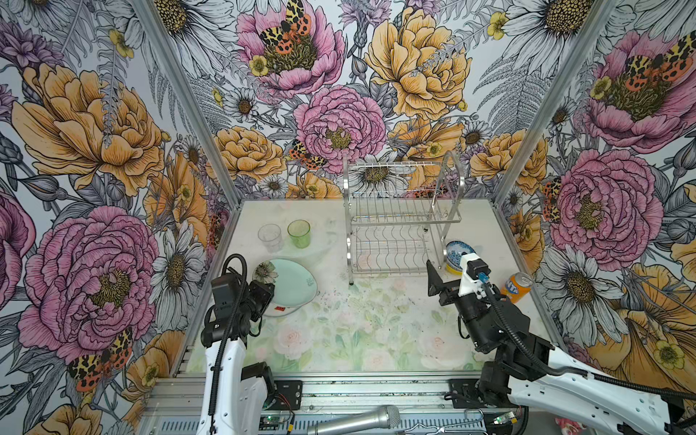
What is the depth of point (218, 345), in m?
0.51
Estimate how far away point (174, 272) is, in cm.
86.2
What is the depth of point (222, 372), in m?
0.49
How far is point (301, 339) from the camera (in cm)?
85.1
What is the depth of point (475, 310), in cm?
56.2
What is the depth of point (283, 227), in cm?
103.0
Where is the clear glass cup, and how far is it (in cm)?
(272, 239), 100.1 cm
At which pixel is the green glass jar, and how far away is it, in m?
(297, 231), 1.036 m
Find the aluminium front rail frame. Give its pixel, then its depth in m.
(166, 397), 0.780 m
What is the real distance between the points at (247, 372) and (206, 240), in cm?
57.6
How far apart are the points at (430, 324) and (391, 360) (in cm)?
17.3
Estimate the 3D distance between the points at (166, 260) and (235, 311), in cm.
43.5
